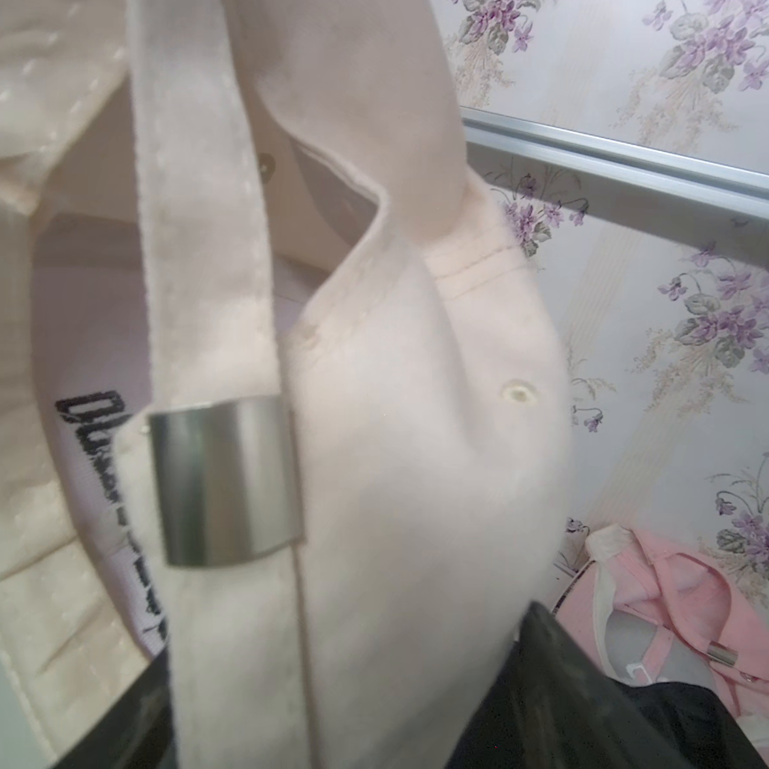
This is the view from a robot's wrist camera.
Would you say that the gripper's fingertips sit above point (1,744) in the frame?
Yes.
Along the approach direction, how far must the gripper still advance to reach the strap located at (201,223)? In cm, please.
Around 1.1 cm.
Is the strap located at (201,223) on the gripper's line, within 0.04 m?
No.
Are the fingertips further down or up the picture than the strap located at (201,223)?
Down.
